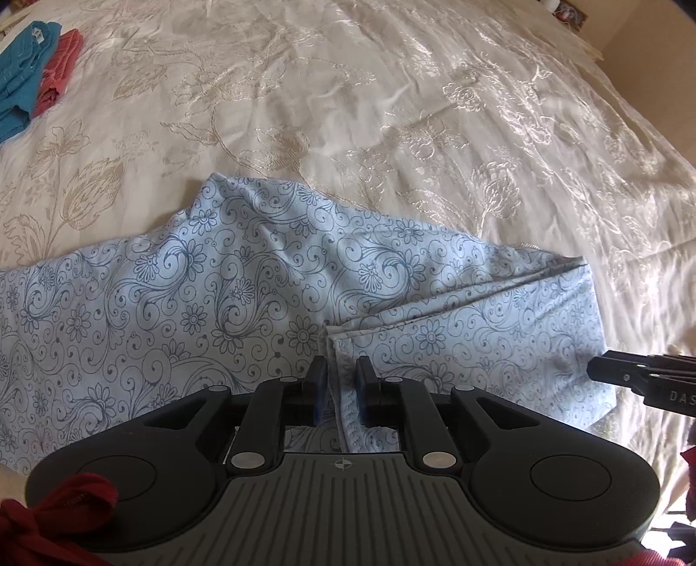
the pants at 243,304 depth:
18.0 cm
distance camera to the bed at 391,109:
26.3 cm
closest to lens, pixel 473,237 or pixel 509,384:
pixel 509,384
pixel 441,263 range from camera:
21.2 cm
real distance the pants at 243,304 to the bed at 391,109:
21.9 cm
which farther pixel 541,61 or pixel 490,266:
pixel 541,61
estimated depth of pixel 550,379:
19.6 cm
